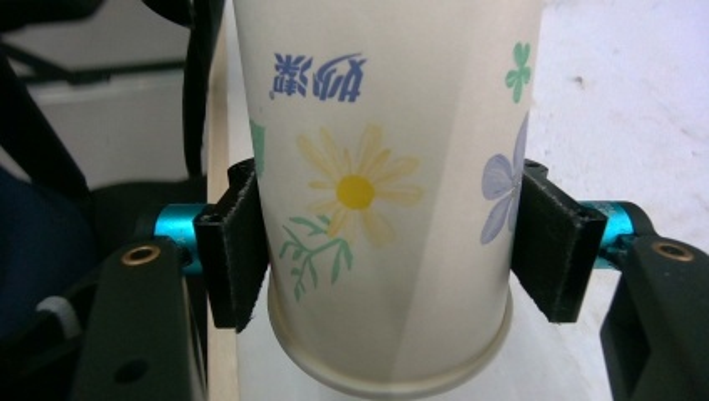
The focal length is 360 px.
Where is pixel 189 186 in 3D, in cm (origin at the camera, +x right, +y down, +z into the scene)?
(-15.4, -1.3, 34.1)

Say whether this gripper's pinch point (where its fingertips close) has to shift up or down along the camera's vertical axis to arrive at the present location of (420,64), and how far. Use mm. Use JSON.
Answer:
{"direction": "up", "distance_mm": 30}

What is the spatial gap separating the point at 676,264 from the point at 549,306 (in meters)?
0.026

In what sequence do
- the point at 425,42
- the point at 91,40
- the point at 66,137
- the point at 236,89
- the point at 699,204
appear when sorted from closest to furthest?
the point at 425,42, the point at 699,204, the point at 236,89, the point at 66,137, the point at 91,40

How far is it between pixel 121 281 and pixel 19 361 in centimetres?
2.0

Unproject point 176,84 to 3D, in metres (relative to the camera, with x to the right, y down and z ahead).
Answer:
(-0.661, -0.430, 1.345)

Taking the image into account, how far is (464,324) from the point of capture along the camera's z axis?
8.5cm

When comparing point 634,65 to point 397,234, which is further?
point 634,65

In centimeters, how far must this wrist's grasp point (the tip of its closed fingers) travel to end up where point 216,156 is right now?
15.9

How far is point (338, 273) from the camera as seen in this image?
0.258ft

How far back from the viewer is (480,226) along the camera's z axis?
3.03 inches

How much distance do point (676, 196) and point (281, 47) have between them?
244 mm

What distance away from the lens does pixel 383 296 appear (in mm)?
78

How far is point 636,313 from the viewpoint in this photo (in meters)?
0.068

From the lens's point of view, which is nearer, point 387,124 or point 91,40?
point 387,124

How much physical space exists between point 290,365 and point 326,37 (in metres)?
0.140

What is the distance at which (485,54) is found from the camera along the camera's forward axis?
0.064 m

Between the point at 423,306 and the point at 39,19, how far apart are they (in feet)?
1.240

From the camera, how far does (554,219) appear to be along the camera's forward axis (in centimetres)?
8.3

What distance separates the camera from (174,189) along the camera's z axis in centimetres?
34.3

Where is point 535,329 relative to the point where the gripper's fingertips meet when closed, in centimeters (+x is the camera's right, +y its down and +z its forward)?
(7.3, 5.2, 5.1)

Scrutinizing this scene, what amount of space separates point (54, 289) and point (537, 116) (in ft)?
1.106

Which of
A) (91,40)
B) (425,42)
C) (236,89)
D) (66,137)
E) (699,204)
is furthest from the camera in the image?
(91,40)

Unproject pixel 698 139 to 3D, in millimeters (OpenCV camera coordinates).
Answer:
(221, -39, 233)

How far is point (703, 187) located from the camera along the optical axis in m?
0.210

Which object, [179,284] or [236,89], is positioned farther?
[236,89]

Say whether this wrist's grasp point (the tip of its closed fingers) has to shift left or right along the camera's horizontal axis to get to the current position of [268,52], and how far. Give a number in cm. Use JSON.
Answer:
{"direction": "left", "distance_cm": 2.5}
